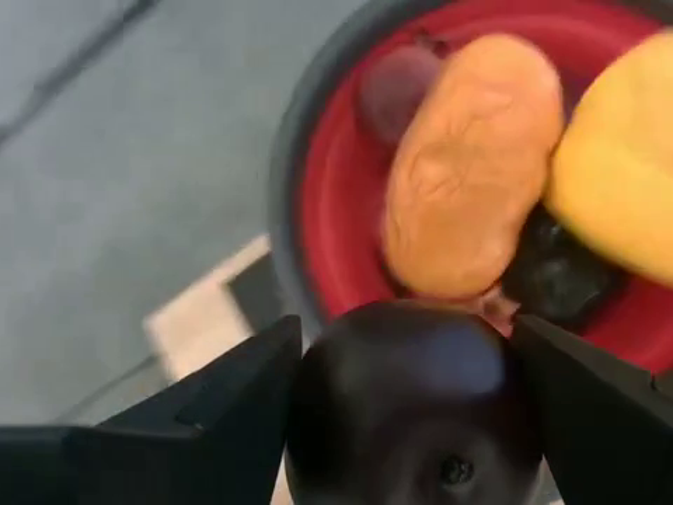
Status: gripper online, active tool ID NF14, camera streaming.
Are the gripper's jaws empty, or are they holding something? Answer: The jaws are holding a dark, shiny, round object.
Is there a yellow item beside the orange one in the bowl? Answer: Yes, a yellow item sits beside the orange one.
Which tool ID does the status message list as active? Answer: Tool ID NF14
how much further is the point at x=662, y=180 than the dark round fruit seen at x=411, y=407 from the cam
Use m. A rough figure will do. Just the number. Answer: 0.04
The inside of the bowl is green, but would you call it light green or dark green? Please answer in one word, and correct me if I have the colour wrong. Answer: Red
What distance is the point at x=265, y=448 from the camera at? Use m. A rough figure will do. Just the number. Answer: 0.08
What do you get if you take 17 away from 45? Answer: Taking 17 away from 45 leaves 28.
